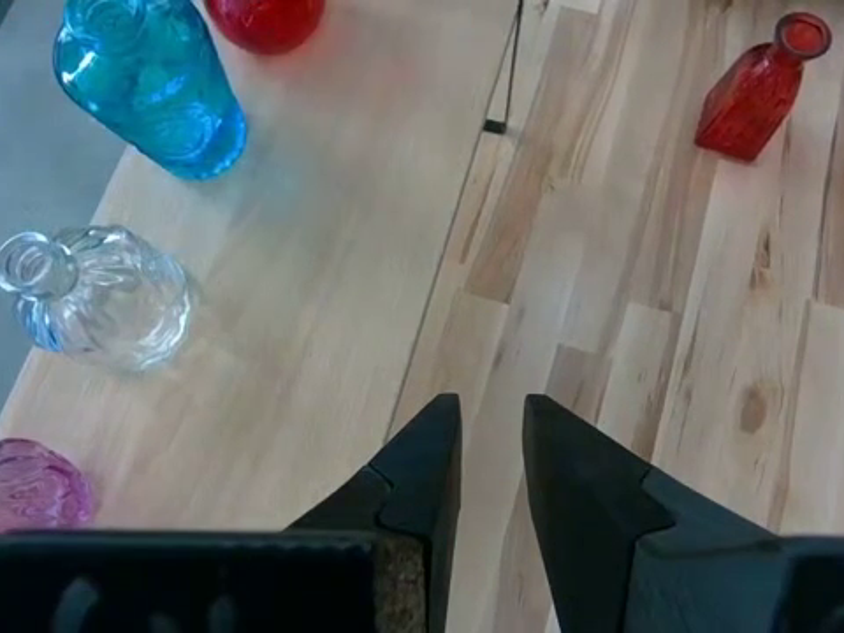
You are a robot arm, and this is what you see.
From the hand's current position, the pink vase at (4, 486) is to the left.
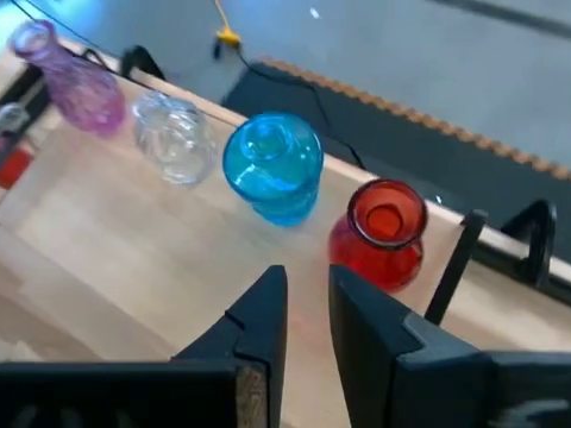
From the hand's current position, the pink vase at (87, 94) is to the left.
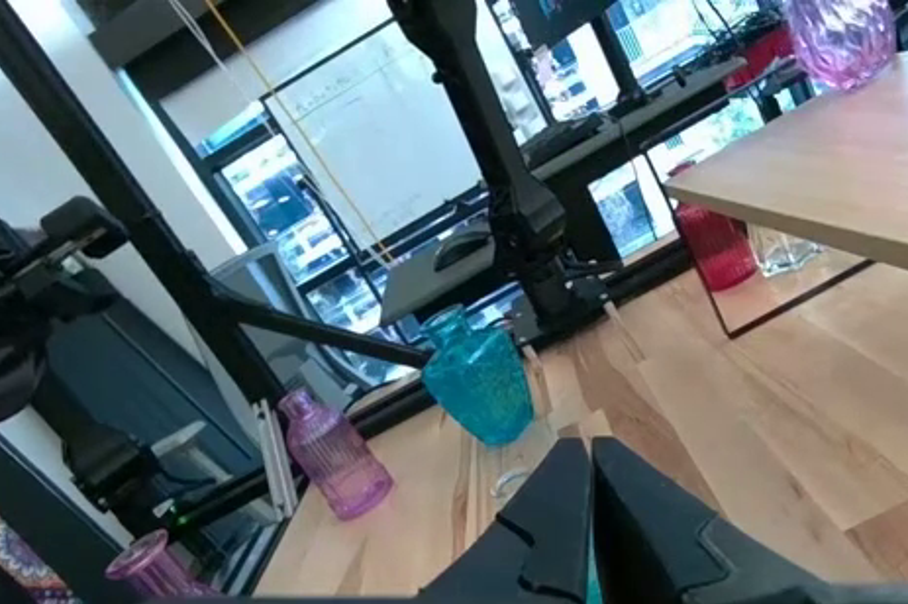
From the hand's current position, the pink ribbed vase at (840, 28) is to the right.
